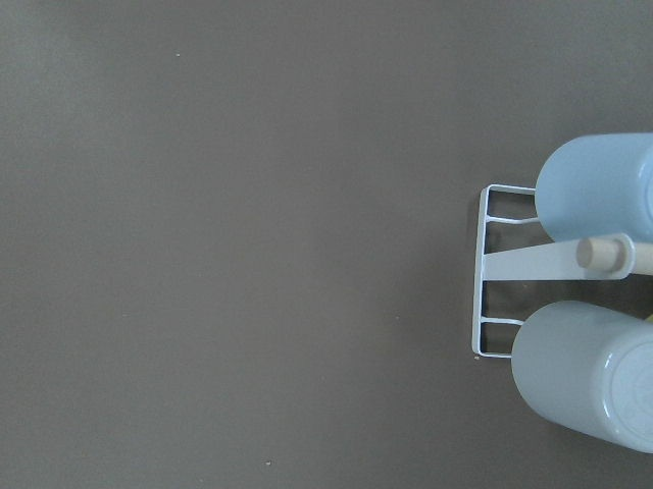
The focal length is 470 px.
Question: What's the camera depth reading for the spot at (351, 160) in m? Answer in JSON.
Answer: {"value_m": 0.376}

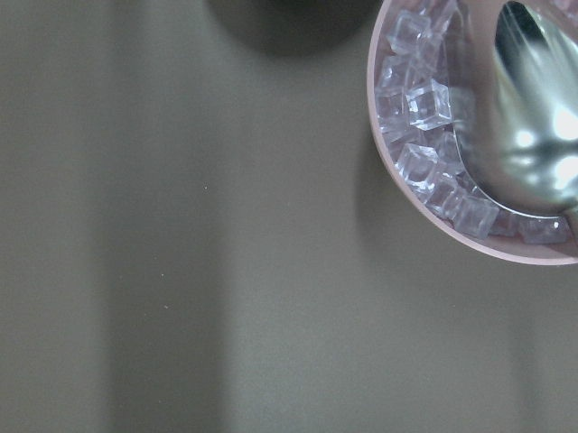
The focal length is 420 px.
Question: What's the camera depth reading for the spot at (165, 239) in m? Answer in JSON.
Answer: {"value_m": 0.324}

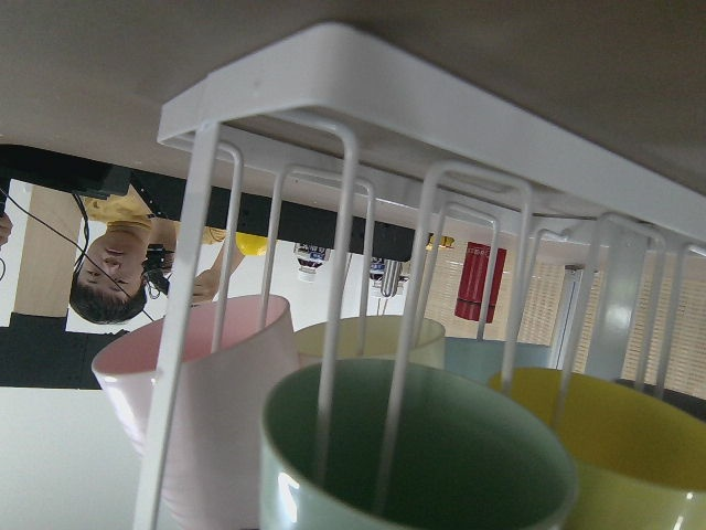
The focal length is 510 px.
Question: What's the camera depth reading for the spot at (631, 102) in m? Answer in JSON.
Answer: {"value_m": 0.101}

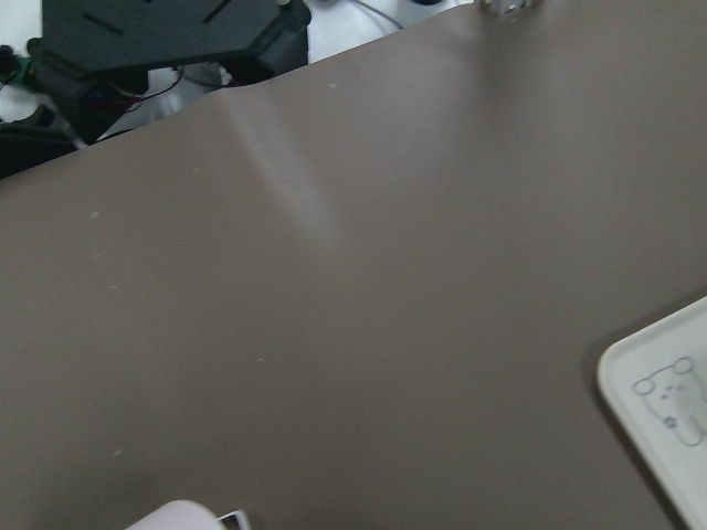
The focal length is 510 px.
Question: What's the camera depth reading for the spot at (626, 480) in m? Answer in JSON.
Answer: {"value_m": 0.411}

